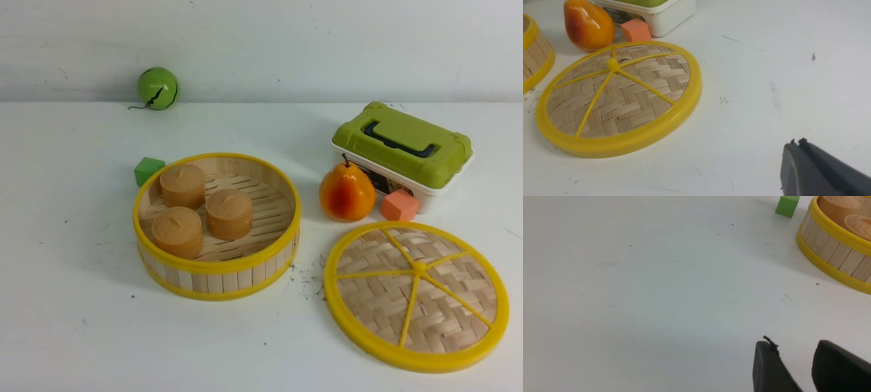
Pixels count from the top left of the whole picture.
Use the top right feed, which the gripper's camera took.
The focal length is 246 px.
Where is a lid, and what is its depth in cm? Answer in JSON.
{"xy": [618, 98], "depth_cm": 30.1}
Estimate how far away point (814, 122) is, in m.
0.279
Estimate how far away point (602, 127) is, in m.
0.280
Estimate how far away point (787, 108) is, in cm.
29.9
